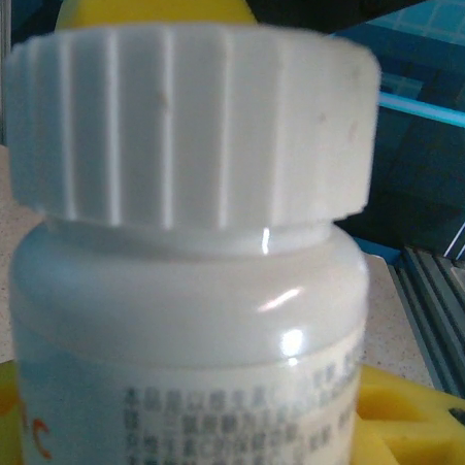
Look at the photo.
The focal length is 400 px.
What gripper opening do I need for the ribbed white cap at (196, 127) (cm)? roughly 2.3 cm
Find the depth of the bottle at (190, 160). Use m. Close to 0.046 m.
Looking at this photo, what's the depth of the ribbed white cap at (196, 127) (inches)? 1.8 in or so.
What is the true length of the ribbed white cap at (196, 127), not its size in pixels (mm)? Best guess, 52 mm.
